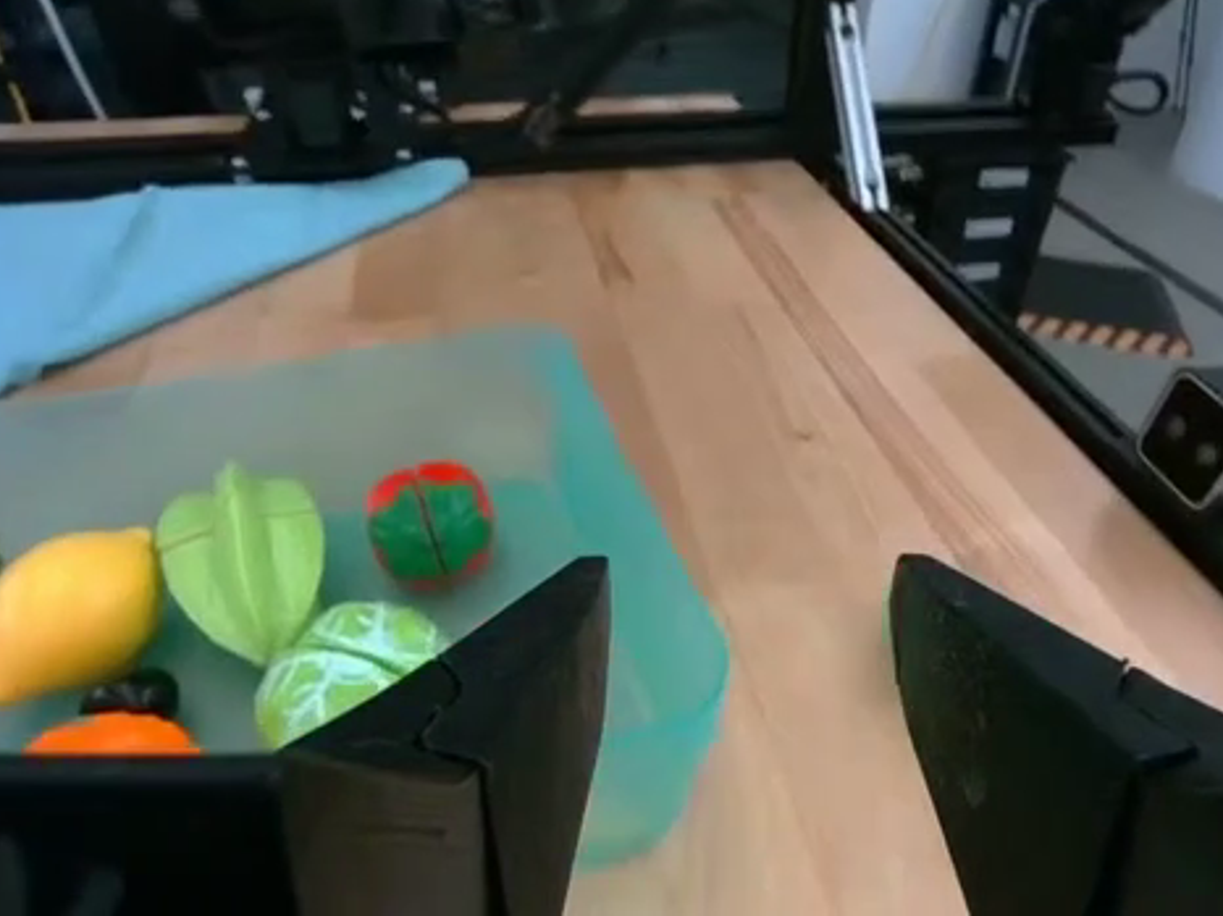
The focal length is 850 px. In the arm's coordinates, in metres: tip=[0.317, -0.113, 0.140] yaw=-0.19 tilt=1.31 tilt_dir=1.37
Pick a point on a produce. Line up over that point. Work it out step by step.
Produce: pixel (237, 531)
Going straight down, the gripper lands: below the picture
Offset right in the picture: about -0.147 m
Offset up in the picture: about 0.125 m
Picture right, in the arm's axes = (cos(yaw), sin(yaw)) = (cos(-0.19), sin(-0.19)) = (0.982, -0.189)
Picture up, in the arm's axes = (-sin(yaw), cos(yaw)) = (0.189, 0.982)
Move = offset right * picture right + offset up * picture up = -0.147 * (0.982, -0.189) + 0.125 * (0.189, 0.982) = (-0.121, 0.151) m
New position = tip + move = (0.317, -0.113) + (-0.121, 0.151) = (0.196, 0.038) m
Distance to move = sqrt((-0.121)^2 + 0.151^2) = 0.193 m
Lined up before moving (within 0.02 m)? 0.193 >= 0.02, so no
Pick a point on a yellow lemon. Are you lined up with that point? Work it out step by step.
Yellow lemon: pixel (69, 623)
Going straight down, the gripper lands: below the picture
Offset right in the picture: about -0.186 m
Offset up in the picture: about 0.095 m
Picture right, in the arm's axes = (cos(yaw), sin(yaw)) = (cos(-0.19), sin(-0.19)) = (0.982, -0.189)
Picture up, in the arm's axes = (-sin(yaw), cos(yaw)) = (0.189, 0.982)
Move = offset right * picture right + offset up * picture up = -0.186 * (0.982, -0.189) + 0.095 * (0.189, 0.982) = (-0.165, 0.128) m
New position = tip + move = (0.317, -0.113) + (-0.165, 0.128) = (0.152, 0.015) m
Distance to move = sqrt((-0.165)^2 + 0.128^2) = 0.209 m
Lined up (within 0.02 m)? 0.209 >= 0.02, so no
